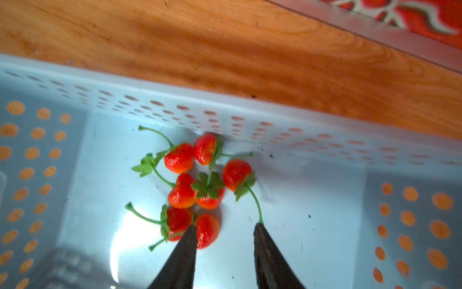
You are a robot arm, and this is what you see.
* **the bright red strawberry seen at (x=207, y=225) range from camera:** 138 mm.
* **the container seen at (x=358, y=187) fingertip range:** 124 mm.
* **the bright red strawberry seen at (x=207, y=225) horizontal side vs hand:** Left.
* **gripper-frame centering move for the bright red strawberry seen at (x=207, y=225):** Left by 17 mm; down by 32 mm.
